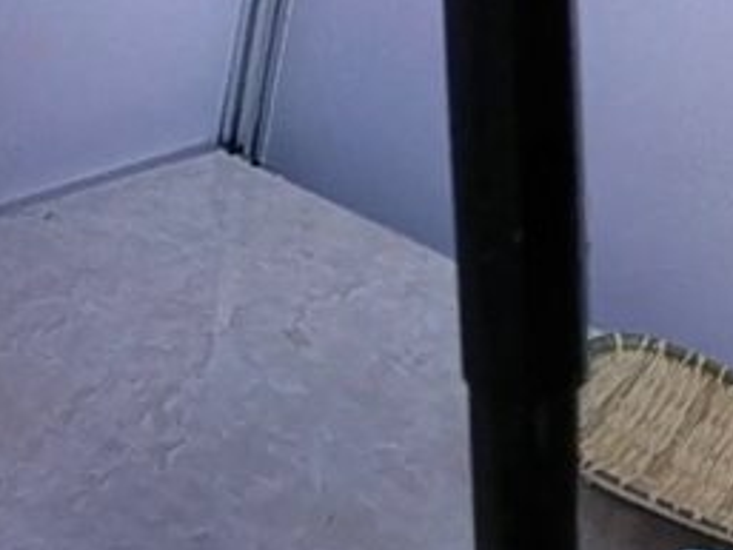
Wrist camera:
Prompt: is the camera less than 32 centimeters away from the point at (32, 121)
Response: No

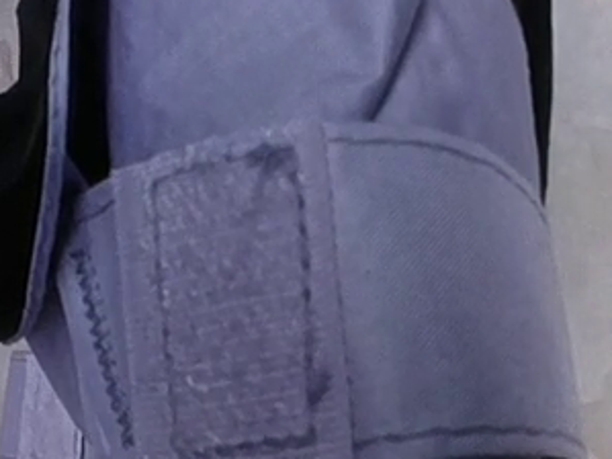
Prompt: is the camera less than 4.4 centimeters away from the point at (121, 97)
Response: No

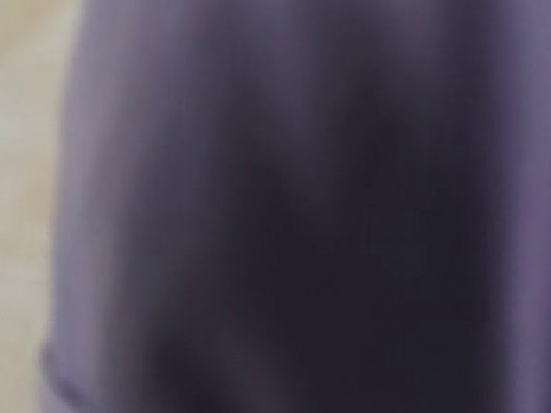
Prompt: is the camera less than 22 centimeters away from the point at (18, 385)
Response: Yes

